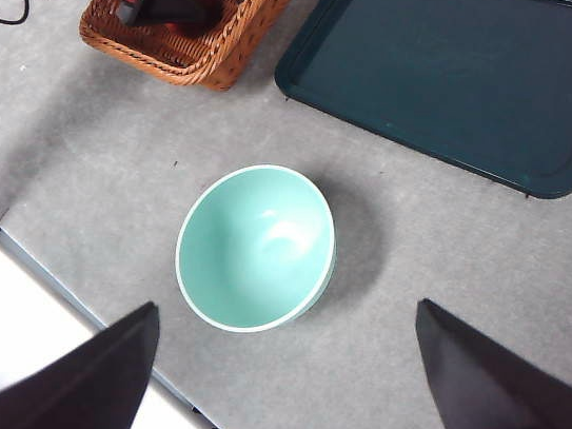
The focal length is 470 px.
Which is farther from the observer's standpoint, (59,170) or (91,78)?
(91,78)

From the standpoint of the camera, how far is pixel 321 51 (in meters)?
0.433

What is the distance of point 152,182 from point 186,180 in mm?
39

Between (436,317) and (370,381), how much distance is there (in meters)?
0.234

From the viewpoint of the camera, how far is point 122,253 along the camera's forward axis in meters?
0.439

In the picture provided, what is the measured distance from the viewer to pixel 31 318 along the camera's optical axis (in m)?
0.452

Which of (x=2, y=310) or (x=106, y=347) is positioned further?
(x=2, y=310)

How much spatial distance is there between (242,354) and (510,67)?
0.298 metres

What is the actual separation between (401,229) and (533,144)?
108mm

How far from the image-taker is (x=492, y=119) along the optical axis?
13.82 inches

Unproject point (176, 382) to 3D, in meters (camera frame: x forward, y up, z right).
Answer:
(0.377, -0.131, -0.086)

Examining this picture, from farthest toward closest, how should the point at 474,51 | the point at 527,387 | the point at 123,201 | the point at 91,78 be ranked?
1. the point at 91,78
2. the point at 123,201
3. the point at 474,51
4. the point at 527,387

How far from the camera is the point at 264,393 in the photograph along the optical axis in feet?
1.141

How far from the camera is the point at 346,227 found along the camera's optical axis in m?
0.370

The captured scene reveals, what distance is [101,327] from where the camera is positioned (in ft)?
1.394

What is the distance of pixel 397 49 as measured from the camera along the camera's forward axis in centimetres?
40.3

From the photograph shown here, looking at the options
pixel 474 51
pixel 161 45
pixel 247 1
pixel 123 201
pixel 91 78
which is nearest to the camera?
pixel 474 51

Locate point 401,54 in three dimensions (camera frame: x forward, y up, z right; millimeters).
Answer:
(400, 136, 98)

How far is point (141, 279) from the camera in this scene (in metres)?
0.422

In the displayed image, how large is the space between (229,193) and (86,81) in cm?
28.5

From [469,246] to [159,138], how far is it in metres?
0.306

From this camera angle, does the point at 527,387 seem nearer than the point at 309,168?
Yes

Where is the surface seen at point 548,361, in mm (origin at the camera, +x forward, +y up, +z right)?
(292, -89, 159)
